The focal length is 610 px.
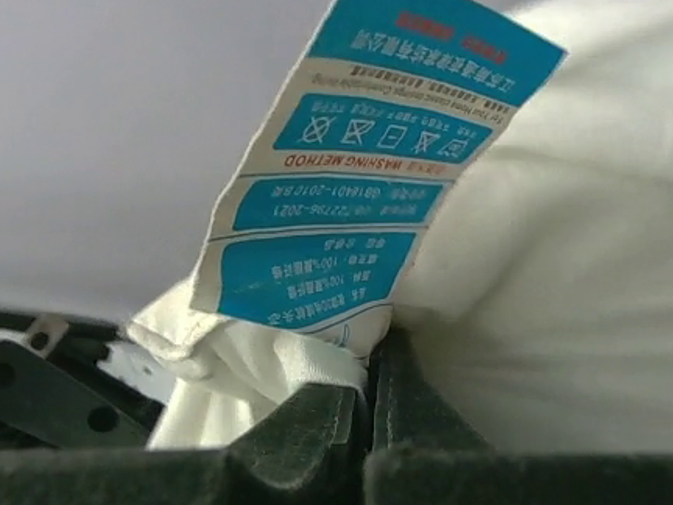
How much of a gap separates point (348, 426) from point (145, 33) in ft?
1.897

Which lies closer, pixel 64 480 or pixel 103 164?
pixel 64 480

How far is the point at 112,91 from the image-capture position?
2.033 ft

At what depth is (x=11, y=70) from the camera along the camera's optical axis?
1.948 ft

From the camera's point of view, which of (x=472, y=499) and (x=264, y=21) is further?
(x=264, y=21)

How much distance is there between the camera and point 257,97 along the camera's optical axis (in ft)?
2.116

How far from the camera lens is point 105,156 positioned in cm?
66.5

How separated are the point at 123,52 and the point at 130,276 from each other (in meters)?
0.293

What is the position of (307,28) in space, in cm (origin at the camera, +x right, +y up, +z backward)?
(-2.7, 21.7, -60.2)

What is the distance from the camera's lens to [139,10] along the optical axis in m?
0.573

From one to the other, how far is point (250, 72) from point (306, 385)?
566 mm

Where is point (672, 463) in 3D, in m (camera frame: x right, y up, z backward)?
(0.018, -0.011, -0.031)

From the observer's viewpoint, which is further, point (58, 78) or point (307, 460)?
point (58, 78)

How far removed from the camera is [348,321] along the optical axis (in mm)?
114

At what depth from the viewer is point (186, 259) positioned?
2.548ft

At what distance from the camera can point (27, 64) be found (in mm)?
592

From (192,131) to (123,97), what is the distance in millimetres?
73
